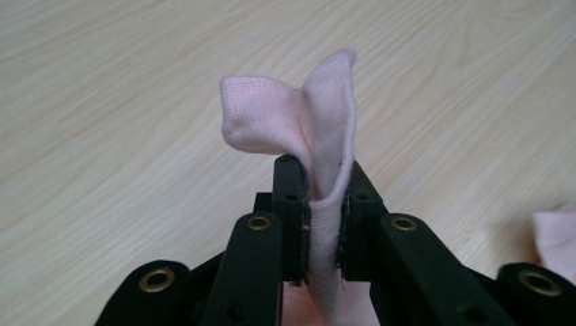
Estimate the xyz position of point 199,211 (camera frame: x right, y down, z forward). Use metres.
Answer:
(-0.063, 0.035, 0.211)

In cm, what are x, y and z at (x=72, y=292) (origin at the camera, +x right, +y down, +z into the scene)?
(-14.0, 8.6, 19.1)

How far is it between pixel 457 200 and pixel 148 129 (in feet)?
0.802

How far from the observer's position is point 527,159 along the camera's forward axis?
230 mm

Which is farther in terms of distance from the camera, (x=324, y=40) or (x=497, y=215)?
(x=324, y=40)

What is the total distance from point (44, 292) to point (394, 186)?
250mm

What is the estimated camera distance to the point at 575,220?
0.583ft

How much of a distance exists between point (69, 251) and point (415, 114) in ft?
0.916

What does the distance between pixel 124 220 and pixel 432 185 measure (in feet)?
0.747

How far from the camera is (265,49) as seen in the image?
0.882 ft

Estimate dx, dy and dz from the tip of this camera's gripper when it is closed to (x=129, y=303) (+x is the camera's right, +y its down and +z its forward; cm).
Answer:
(-3.9, 1.9, -6.0)

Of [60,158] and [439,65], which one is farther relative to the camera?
[439,65]

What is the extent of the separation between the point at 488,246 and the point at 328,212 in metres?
0.184

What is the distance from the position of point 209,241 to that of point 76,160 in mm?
124

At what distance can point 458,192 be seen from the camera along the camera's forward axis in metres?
0.219

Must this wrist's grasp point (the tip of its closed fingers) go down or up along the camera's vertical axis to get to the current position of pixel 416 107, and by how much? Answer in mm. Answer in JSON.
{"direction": "up", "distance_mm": 53}

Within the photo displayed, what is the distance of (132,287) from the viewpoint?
0.056 m

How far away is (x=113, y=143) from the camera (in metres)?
0.231

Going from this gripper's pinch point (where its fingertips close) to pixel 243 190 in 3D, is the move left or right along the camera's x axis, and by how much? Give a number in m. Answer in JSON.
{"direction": "left", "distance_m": 0.042}

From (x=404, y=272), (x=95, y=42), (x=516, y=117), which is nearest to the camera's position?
(x=404, y=272)

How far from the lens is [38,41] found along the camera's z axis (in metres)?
0.269

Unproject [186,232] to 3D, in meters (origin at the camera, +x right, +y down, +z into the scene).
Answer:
(-0.070, 0.049, 0.206)

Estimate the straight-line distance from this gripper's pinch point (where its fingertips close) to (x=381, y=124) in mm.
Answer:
149

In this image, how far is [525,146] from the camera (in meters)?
0.235

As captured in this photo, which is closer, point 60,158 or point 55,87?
point 60,158

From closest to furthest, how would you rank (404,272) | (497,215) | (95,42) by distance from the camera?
1. (404,272)
2. (497,215)
3. (95,42)

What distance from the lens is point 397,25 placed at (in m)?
0.285
